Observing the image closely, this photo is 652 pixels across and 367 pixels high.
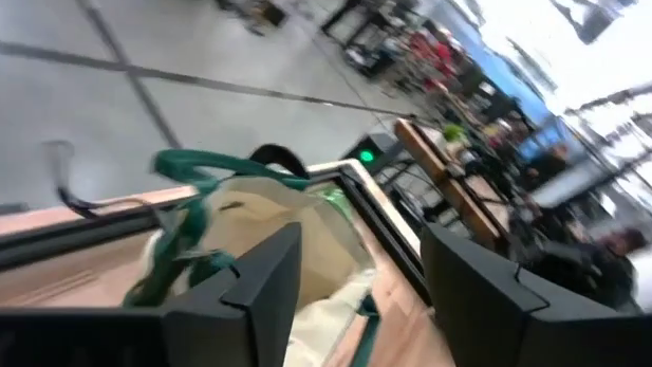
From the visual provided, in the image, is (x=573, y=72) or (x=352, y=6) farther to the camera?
(x=352, y=6)

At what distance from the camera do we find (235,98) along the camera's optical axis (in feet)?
8.128

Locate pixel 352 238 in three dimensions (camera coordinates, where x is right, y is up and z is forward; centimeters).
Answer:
(2.5, -5.1, 32.1)

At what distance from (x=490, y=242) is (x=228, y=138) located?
5.129 ft

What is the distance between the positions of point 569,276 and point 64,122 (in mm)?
1711

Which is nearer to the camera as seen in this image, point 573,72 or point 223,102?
point 223,102

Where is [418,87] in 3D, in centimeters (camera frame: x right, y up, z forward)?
(128.8, 133.2, 472.3)

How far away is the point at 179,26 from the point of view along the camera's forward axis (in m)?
2.584

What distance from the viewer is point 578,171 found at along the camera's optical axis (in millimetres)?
2905

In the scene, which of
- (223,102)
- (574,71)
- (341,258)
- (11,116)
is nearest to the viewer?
(341,258)

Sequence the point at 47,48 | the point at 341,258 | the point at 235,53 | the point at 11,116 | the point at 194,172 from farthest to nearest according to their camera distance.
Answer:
the point at 235,53, the point at 47,48, the point at 11,116, the point at 341,258, the point at 194,172

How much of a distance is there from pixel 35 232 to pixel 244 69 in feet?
9.427

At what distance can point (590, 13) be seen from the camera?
3.598 metres

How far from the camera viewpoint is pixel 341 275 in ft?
1.007

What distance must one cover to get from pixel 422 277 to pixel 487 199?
129.9 centimetres

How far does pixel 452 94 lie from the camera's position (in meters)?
4.523

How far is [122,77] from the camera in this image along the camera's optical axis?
179.3 cm

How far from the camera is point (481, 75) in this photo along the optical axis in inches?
169.50

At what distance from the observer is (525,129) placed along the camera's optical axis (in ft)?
9.858

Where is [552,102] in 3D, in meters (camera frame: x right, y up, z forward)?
(2.657, 0.956, 3.953)

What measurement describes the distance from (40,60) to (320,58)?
3747 mm

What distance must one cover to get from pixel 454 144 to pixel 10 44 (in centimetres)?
207.7

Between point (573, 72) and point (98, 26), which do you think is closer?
point (98, 26)
